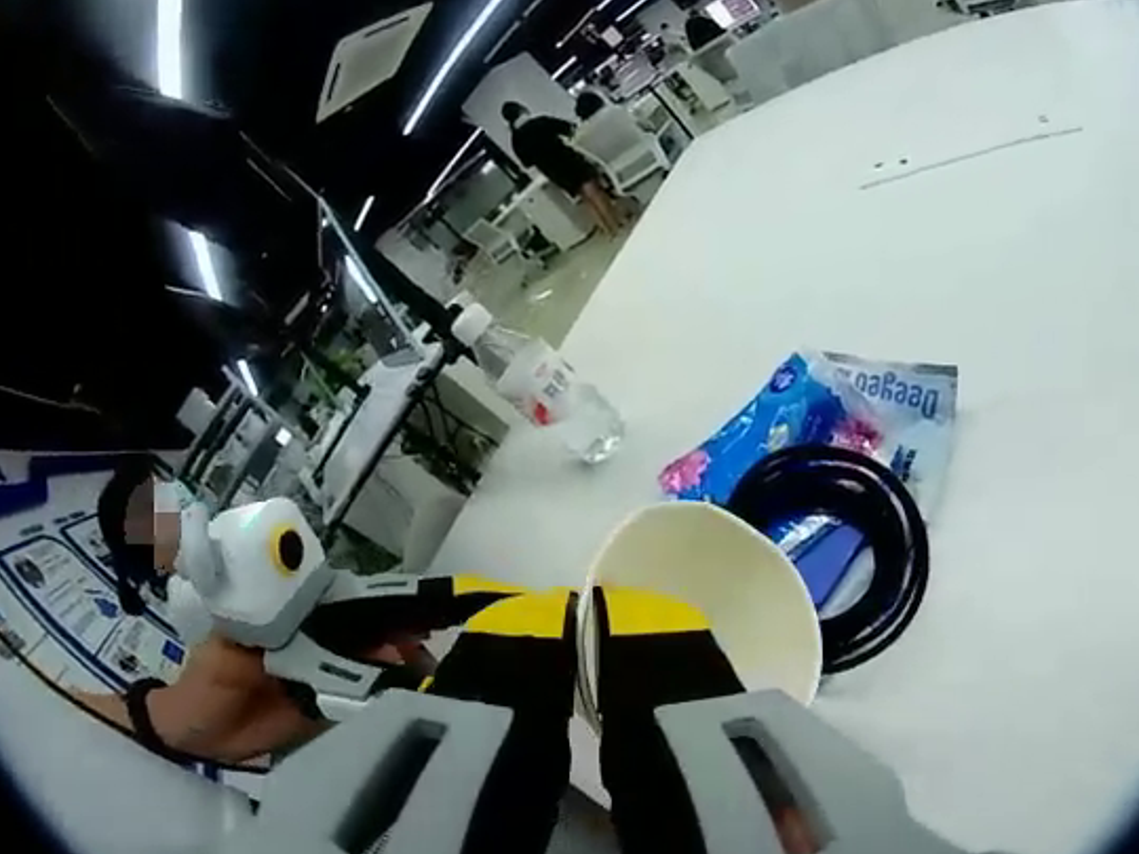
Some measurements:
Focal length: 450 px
Would the lens need a longer focus distance for the paper cup than for the bottle at (526, 370)?
A: no
B: yes
A: no

Is it correct to say that the paper cup sits farther from the camera than the bottle at (526, 370)?
A: no
B: yes
A: no

